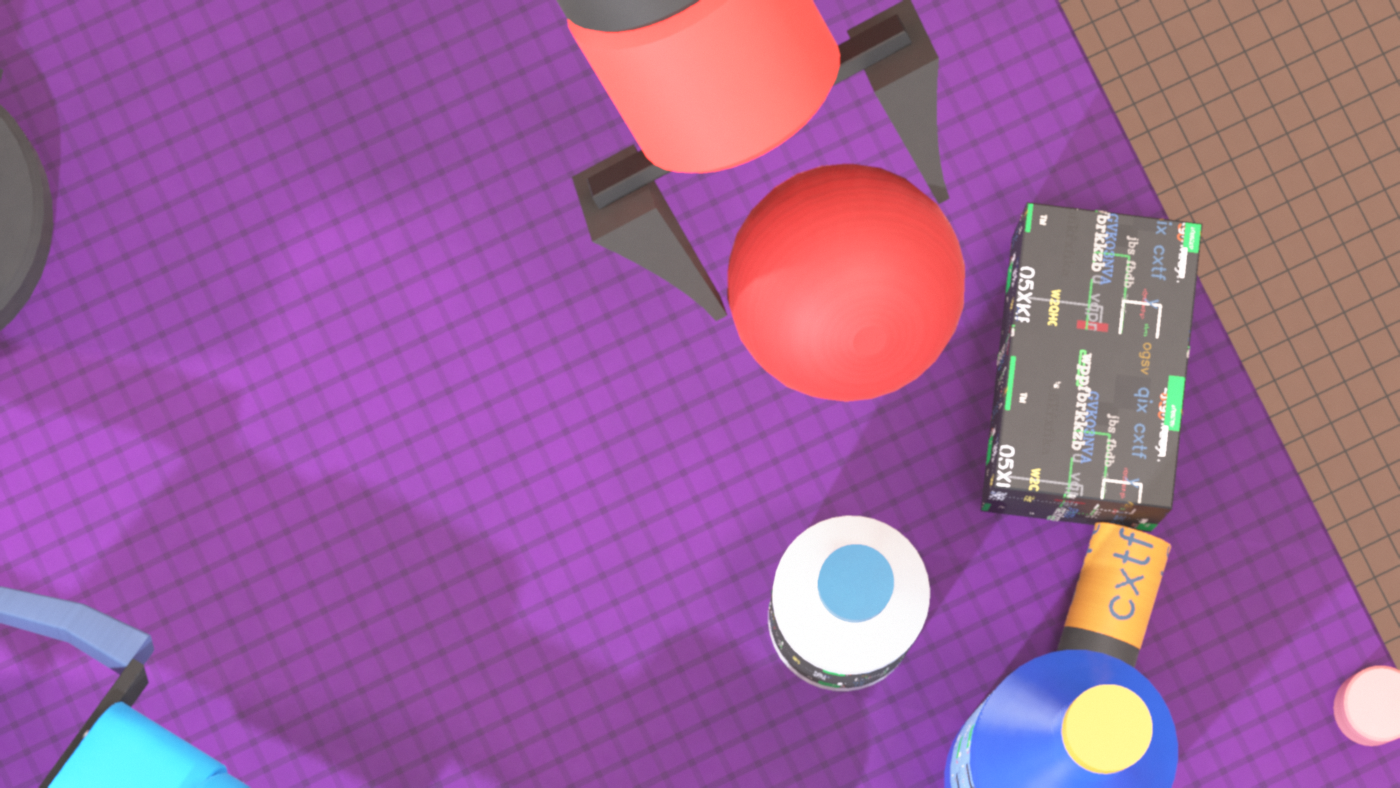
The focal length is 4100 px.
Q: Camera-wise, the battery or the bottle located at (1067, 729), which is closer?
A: bottle
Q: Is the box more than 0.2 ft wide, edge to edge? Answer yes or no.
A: yes
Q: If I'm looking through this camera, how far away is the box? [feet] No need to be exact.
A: 5
